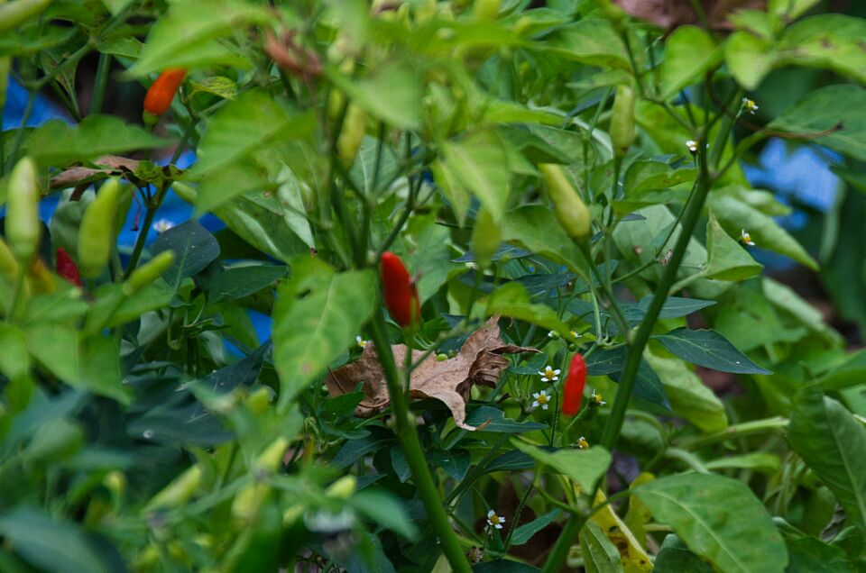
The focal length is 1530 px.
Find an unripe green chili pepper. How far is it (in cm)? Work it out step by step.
Position in the image: (23, 210)
Endpoints: (22, 261), (23, 158)
Span in pixels = √((23 - 22)² + (261 - 158)²) = 103 px
True span ≈ 3.5 cm
Distance = focal length × true span / span in pixels = 1530 × 3.5 / 103 = 52.0 cm
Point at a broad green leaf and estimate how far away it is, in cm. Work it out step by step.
Position in the image: (317, 322)
Endpoints: (280, 403), (350, 271)
Span in pixels = √((350 - 280)² + (403 - 271)²) = 149 px
True span ≈ 4.9 cm
Distance = focal length × true span / span in pixels = 1530 × 4.9 / 149 = 50.3 cm
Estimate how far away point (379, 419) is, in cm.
66.0
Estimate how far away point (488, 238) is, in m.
0.550
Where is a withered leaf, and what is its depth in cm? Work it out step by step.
Position in the image: (429, 374)
Endpoints: (328, 390), (536, 350)
Span in pixels = √((536 - 328)² + (390 - 350)²) = 212 px
True span ≈ 8.9 cm
Distance = focal length × true span / span in pixels = 1530 × 8.9 / 212 = 64.2 cm
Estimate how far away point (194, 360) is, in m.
0.694
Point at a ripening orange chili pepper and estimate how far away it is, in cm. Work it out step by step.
Position in the image: (399, 290)
Endpoints: (387, 252), (409, 324)
Span in pixels = √((409 - 387)² + (324 - 252)²) = 75 px
True span ≈ 2.7 cm
Distance = focal length × true span / span in pixels = 1530 × 2.7 / 75 = 55.1 cm
